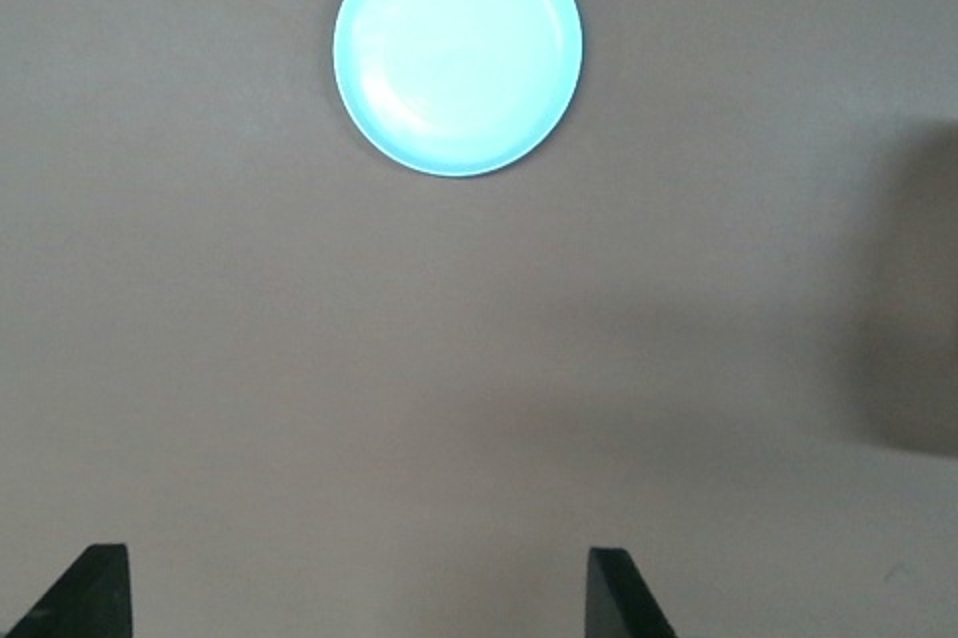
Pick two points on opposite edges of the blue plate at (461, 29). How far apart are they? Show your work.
Physical size ≈ 18.3 cm
Edge pixels: (335, 48), (581, 48)
Size in pixels = 581 - 335 = 246 px
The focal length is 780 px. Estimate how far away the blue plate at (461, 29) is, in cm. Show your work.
Depth = focal length * physical size / size in pixels = 780 * 18.3 / 246 = 58.0 cm
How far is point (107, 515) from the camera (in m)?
0.677
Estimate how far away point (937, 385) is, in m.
0.604
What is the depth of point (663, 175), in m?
0.596
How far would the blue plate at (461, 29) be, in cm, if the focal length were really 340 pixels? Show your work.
Depth = focal length * physical size / size in pixels = 340 * 18.3 / 246 = 25.3 cm
